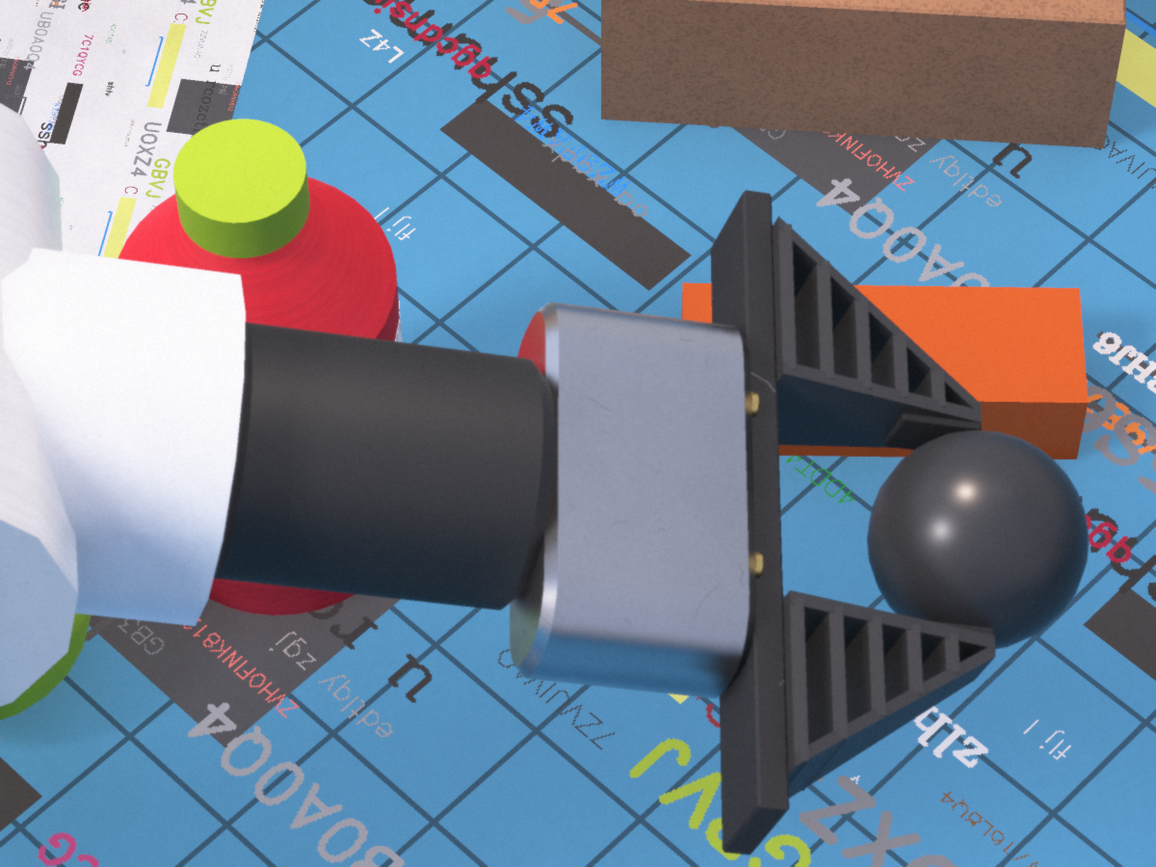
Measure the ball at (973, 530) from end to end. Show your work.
Physical size ≈ 4.2 cm
Opposite edges: (876, 496), (1083, 570)
Size in pixels = √((1083 − 876)² + (570 − 496)²) = 220 px
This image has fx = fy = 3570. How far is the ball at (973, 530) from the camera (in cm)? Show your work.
Distance = focal length × physical size / size in pixels = 3570 × 4.2 / 220 = 68.2 cm
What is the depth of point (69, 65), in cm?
100.1
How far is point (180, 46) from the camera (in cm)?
100.5
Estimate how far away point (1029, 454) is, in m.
0.684
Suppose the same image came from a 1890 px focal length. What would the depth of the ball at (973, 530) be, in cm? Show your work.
Distance = focal length × physical size / size in pixels = 1890 × 4.2 / 220 = 36.1 cm
